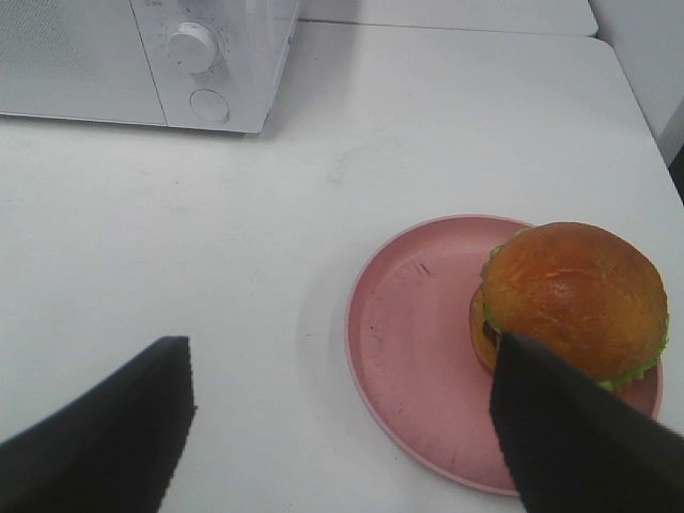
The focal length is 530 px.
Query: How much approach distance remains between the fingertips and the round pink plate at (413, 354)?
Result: The axial distance from the jaws to the round pink plate at (413, 354) is 9 inches.
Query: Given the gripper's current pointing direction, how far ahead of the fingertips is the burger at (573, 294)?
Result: The forward distance from the fingertips along the gripper's pointing direction to the burger at (573, 294) is 5 inches.
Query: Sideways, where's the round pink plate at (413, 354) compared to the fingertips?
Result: The arm's lateral step to align the jaws with the round pink plate at (413, 354) is 2 inches to the right.
